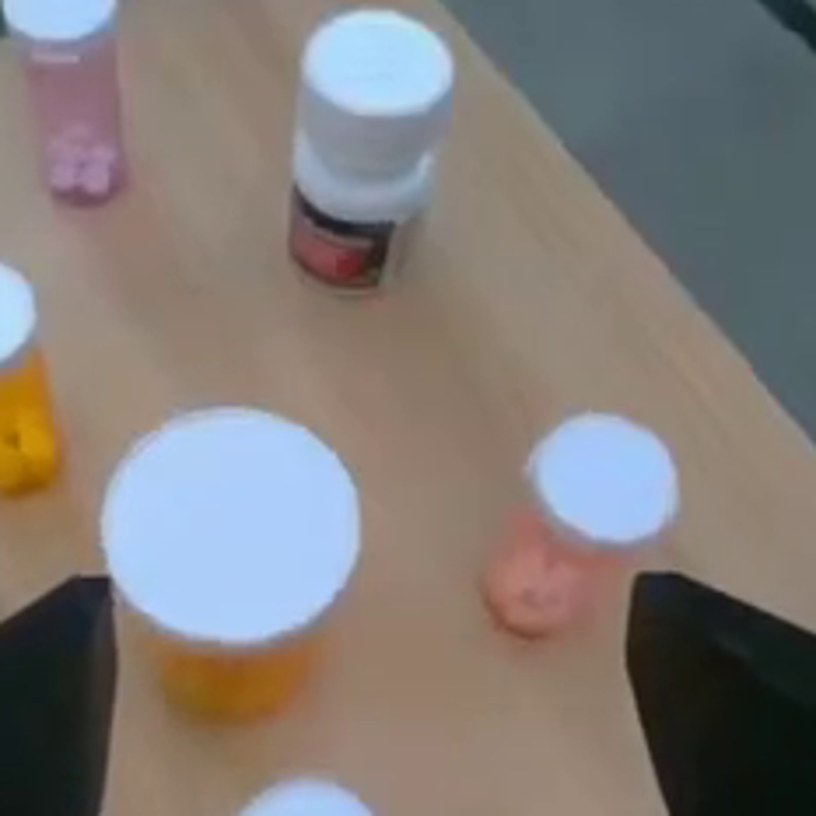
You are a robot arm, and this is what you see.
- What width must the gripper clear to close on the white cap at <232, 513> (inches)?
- It measures about 1.7 inches.
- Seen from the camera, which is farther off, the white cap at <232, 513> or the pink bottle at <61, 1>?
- The farther one is the pink bottle.
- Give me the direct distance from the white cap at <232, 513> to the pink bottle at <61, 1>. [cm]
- Looks like 14.0 centimeters.
